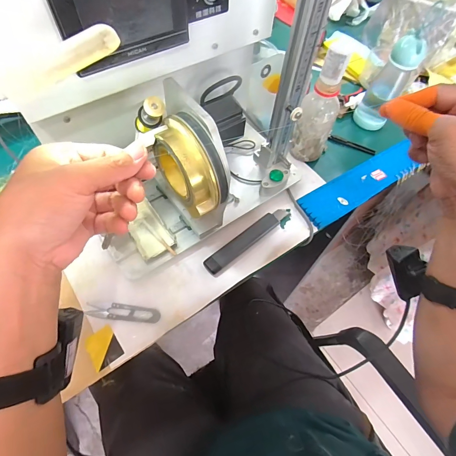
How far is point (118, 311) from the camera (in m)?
0.407
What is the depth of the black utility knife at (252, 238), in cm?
48.0
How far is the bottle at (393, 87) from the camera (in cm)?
56.4
